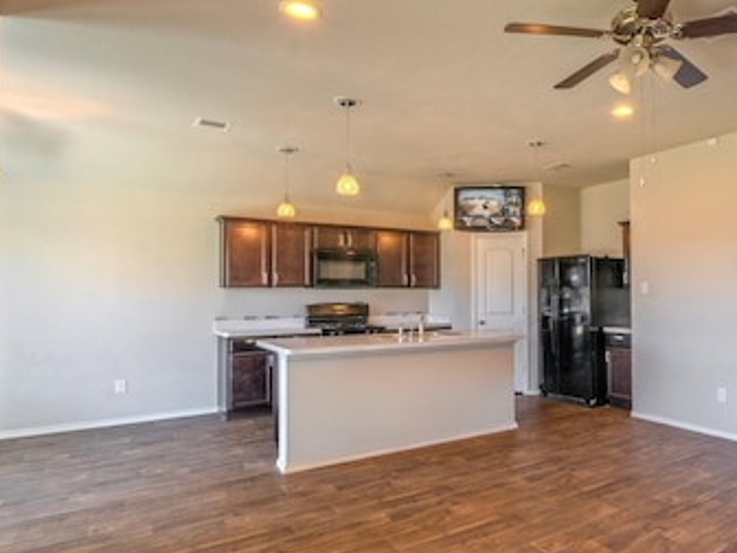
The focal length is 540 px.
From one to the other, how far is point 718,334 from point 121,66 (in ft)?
16.4

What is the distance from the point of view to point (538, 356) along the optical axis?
6.66 m

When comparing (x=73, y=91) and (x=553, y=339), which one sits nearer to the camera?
(x=73, y=91)

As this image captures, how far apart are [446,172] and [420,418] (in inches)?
115

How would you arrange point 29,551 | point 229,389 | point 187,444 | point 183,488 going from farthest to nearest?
point 229,389 → point 187,444 → point 183,488 → point 29,551

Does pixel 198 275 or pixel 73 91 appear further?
pixel 198 275

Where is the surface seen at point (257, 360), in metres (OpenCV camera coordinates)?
(-1.11, 0.88, 6.14)

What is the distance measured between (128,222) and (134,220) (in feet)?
0.21

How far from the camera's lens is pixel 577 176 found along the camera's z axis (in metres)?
6.27

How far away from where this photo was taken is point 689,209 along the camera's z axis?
183 inches

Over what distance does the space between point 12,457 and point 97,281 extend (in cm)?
175

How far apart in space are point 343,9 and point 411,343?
2.72 m

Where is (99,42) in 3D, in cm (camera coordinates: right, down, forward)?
(-142, -129, 318)

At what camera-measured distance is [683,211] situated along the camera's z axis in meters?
4.71

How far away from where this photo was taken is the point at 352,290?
7163 millimetres

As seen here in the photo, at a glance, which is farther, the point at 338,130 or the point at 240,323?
the point at 240,323

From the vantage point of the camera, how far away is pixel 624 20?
85.3 inches

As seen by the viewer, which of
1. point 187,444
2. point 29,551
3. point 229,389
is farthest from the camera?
point 229,389

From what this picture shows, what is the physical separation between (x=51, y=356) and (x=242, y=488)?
2976mm

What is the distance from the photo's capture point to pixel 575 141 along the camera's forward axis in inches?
188

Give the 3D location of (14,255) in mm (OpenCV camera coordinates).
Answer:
(-3272, -226, 5768)

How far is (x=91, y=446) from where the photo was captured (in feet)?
17.0

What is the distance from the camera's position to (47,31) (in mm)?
3083
